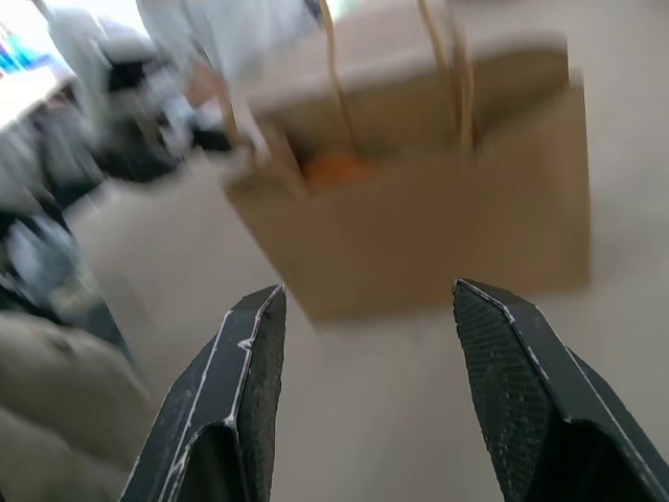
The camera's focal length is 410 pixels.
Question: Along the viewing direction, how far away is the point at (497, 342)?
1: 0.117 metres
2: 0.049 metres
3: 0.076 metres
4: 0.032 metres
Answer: 3: 0.076 metres

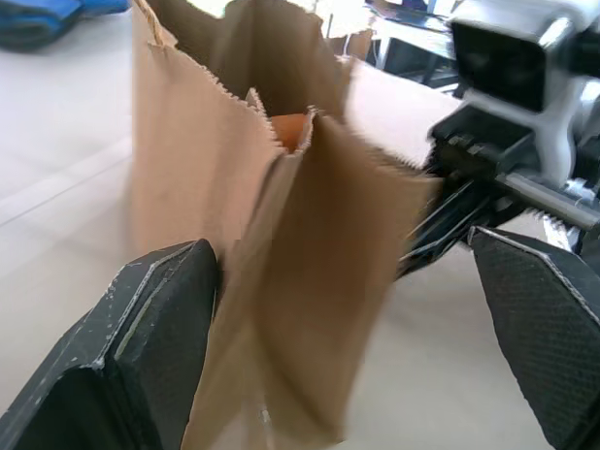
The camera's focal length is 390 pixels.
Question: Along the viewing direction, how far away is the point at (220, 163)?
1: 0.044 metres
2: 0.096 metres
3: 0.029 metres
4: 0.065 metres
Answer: 2: 0.096 metres

